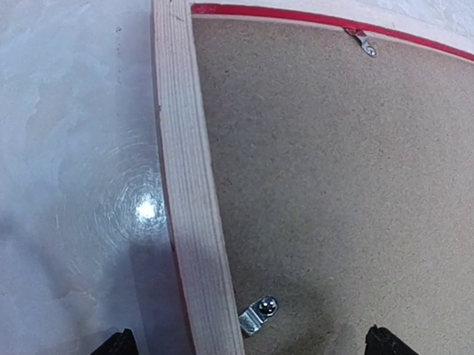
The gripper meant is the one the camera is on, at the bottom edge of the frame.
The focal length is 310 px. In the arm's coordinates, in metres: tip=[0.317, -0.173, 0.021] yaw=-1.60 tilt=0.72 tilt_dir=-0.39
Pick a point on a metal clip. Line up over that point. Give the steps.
Metal clip: at (264, 309)
Spot straight below the gripper: (247, 348)
Error right in the picture ≈ 0.007 m
Error up in the picture ≈ 0.014 m
Picture right, in the arm's axes = (cos(yaw), sin(yaw)) = (cos(-1.60), sin(-1.60)) = (-0.029, -1.000)
Picture up, in the arm's axes = (-sin(yaw), cos(yaw)) = (1.000, -0.029)
Move = error right × picture right + error up × picture up = 0.007 × (-0.029, -1.000) + 0.014 × (1.000, -0.029) = (0.014, -0.007) m
Target = tip + move = (0.317, -0.173) + (0.014, -0.007) = (0.331, -0.180) m
Distance to move = √(0.014² + (-0.007)²) = 0.016 m
Lined up before moving (within 0.02 m)? 0.016 < 0.02, so yes
